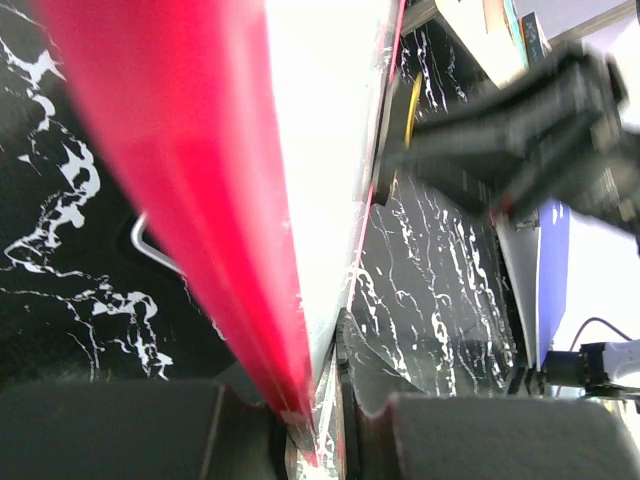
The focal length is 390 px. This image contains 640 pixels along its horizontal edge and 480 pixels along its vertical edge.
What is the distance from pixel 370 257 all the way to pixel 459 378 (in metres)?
0.230

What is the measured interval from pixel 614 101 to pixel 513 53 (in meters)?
0.449

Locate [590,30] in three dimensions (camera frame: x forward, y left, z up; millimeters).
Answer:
(738, -515, 408)

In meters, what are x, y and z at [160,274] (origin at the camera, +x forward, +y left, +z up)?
(0.209, 0.086, -0.016)

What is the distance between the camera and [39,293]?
167mm

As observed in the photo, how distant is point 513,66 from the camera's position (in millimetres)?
550

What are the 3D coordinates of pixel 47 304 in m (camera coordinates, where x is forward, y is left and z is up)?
(0.169, 0.120, -0.027)

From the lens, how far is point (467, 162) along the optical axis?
0.239 metres

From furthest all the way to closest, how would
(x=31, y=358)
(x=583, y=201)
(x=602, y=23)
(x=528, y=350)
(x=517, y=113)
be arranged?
(x=602, y=23), (x=528, y=350), (x=583, y=201), (x=517, y=113), (x=31, y=358)

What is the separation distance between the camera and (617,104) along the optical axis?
185 millimetres

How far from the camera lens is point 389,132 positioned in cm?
25.2

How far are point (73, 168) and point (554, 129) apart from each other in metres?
0.240

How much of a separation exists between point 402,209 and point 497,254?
302 millimetres

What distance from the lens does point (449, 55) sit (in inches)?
22.29

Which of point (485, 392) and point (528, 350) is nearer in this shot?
point (485, 392)

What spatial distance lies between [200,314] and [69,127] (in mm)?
116

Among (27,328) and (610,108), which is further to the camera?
(610,108)

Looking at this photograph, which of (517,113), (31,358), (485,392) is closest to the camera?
(31,358)

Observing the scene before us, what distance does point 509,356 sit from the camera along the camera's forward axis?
0.623 meters

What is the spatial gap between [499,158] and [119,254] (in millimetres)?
215

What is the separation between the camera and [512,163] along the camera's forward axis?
22.4 cm

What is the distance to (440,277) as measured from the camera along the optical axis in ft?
1.525

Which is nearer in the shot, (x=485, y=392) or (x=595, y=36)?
(x=485, y=392)
